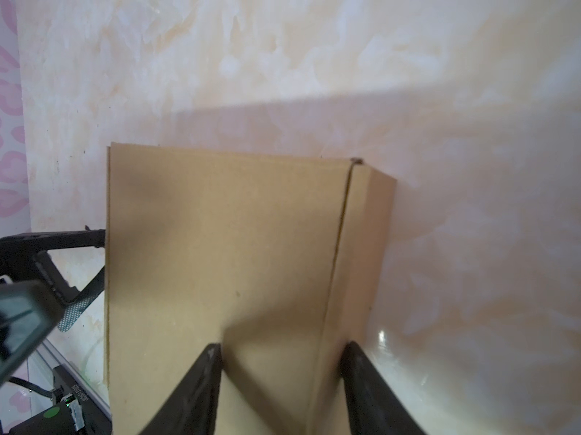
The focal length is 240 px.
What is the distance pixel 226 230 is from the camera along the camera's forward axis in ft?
0.301

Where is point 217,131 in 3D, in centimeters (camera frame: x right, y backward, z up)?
(-4.9, -16.1, 5.4)

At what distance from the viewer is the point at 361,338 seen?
11.0 cm

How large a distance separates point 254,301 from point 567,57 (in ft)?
0.408

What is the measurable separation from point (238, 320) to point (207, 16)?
7.06 inches

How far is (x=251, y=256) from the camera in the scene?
8.6 cm

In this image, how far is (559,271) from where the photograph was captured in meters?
0.084

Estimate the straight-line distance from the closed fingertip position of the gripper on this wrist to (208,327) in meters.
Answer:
0.030

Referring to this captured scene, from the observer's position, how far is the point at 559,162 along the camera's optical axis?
3.25 inches

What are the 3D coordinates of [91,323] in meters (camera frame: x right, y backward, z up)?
(-0.254, -0.298, -0.126)

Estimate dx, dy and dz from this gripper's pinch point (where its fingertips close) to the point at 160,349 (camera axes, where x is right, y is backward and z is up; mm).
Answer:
(-61, -26, -12)

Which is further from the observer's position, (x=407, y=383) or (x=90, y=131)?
(x=90, y=131)

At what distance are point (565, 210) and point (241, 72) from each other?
0.517ft

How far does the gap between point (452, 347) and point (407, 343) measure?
16 mm

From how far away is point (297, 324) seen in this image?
3.07 inches

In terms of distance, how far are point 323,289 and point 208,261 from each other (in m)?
0.049

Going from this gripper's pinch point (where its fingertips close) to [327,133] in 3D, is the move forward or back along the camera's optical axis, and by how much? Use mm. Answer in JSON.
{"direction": "forward", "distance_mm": 28}

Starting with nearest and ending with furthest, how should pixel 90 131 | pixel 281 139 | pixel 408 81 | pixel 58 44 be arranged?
pixel 408 81 < pixel 281 139 < pixel 90 131 < pixel 58 44

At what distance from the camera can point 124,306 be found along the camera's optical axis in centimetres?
13.8

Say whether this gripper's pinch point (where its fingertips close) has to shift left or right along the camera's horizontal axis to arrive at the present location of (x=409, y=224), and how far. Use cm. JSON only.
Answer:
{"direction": "right", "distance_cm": 5.6}

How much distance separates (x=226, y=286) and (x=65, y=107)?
0.374 m

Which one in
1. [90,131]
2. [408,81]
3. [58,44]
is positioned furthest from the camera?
[58,44]

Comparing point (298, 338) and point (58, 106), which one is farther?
point (58, 106)

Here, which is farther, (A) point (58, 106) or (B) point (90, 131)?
(A) point (58, 106)

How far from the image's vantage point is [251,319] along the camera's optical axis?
0.087 meters

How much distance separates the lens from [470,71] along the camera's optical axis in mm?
93

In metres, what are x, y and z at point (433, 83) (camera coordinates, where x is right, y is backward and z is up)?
(0.056, -0.098, 0.049)
